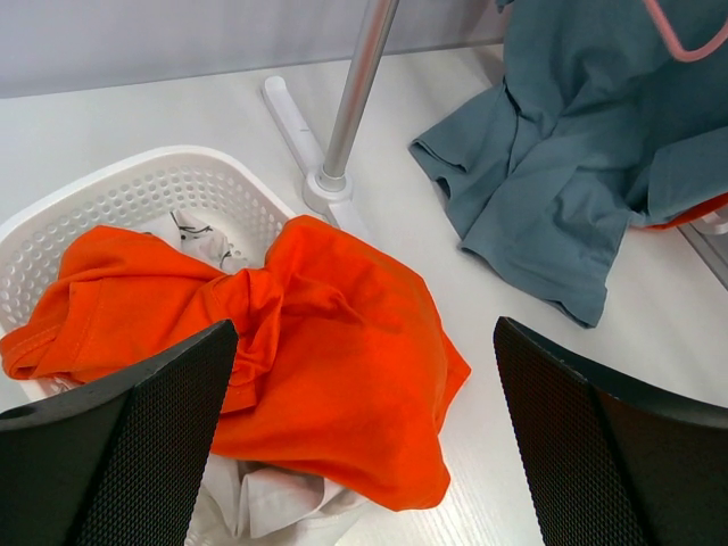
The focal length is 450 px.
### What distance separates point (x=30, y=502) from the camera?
2.4 inches

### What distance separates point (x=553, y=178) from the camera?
22.4 inches

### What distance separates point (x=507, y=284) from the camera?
20.3 inches

